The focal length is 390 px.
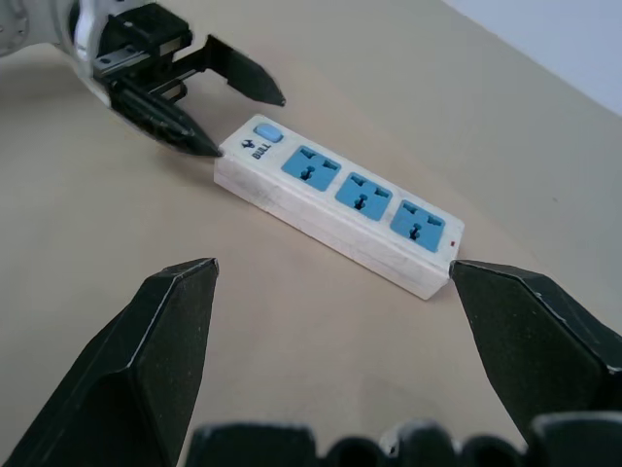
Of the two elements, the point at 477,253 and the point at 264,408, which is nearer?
the point at 264,408

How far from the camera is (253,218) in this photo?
26.7 cm

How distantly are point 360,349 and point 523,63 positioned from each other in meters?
0.56

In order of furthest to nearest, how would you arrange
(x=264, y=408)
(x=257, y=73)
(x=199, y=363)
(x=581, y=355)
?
(x=257, y=73), (x=264, y=408), (x=199, y=363), (x=581, y=355)

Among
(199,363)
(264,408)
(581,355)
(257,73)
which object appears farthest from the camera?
(257,73)

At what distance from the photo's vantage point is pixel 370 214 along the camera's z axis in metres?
0.25

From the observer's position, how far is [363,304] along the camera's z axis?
0.817ft

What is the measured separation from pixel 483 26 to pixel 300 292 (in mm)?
569

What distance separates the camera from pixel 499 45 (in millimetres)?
591

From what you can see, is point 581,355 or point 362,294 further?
point 362,294

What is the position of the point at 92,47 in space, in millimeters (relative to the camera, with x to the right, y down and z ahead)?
(-134, -117, 239)

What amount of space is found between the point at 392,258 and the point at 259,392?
0.12 m

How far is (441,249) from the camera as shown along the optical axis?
0.25 meters

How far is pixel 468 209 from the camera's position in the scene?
33.4 cm

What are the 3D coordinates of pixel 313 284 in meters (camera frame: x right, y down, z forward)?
(0.005, 0.033, 0.248)

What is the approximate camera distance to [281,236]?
0.866 ft

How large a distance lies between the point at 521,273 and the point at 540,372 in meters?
0.02

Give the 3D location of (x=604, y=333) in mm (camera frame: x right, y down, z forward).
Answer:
(49, 17, 62)

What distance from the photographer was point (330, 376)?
214mm

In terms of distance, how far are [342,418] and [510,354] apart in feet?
0.48

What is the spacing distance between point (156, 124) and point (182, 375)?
0.647 ft

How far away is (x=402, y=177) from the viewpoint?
33.4cm
